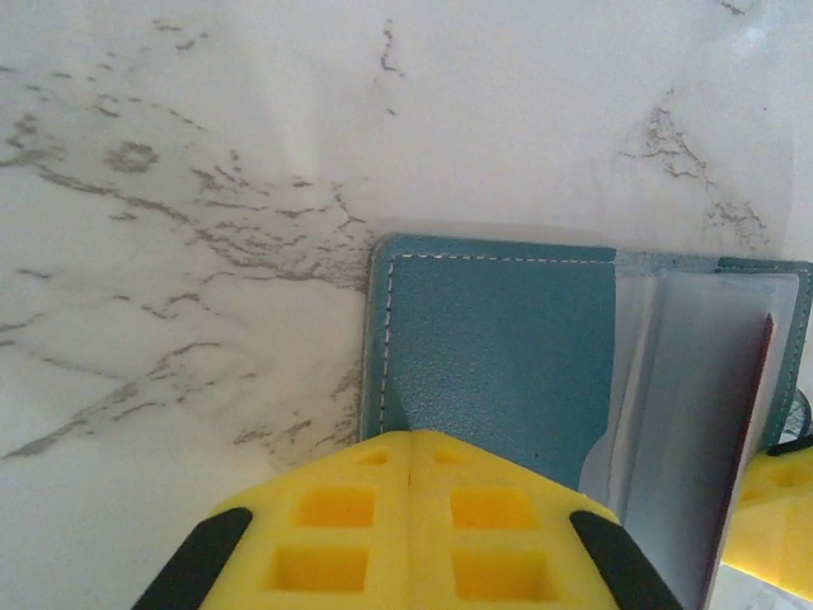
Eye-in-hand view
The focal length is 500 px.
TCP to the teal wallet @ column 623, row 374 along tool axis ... 3.3 cm
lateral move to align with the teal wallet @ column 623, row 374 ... Right by 5.4 cm
